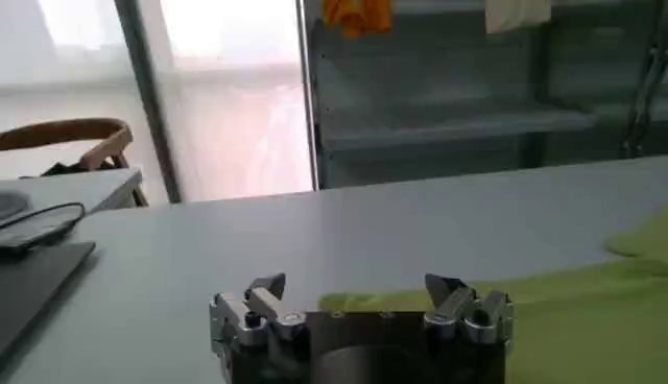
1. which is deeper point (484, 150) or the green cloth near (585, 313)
Point (484, 150)
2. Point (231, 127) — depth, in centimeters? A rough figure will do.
158 cm
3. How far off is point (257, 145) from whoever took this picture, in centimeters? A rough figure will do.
161 cm
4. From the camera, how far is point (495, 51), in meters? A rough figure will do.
1.35 m
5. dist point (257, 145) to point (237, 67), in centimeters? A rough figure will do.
35 cm
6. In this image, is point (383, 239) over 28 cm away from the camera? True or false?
True
